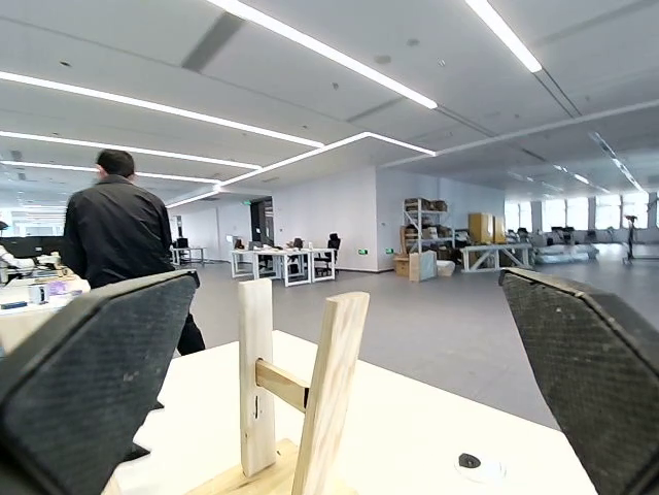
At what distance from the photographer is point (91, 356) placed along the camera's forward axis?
0.06 metres

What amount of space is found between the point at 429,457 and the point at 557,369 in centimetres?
39.3

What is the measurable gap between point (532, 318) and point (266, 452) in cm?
37.9

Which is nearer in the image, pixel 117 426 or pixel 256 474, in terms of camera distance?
pixel 117 426

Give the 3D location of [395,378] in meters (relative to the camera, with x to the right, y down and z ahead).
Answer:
(0.100, 0.225, 0.602)

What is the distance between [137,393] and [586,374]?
9.5cm

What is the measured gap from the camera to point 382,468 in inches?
14.73

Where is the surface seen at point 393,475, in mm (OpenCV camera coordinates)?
(58, 247, 363)

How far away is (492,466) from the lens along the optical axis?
0.37 m

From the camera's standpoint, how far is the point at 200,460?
0.40 meters

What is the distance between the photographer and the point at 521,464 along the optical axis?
369 millimetres

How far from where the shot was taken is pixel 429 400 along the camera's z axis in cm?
52.1

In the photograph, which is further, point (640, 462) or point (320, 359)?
point (320, 359)

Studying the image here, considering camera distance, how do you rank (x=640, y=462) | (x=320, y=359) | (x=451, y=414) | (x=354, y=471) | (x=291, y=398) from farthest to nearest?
(x=451, y=414)
(x=354, y=471)
(x=291, y=398)
(x=320, y=359)
(x=640, y=462)

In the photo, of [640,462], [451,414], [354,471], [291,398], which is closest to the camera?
[640,462]

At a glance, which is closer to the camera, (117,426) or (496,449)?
(117,426)

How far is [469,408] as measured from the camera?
1.615ft

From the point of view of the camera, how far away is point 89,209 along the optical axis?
1444mm

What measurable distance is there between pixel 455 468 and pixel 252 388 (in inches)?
10.04

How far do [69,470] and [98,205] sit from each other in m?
1.81

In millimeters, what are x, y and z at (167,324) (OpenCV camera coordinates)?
(-46, 16, 81)

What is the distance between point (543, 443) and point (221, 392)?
515 millimetres

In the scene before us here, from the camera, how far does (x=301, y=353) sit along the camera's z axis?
75.4 centimetres
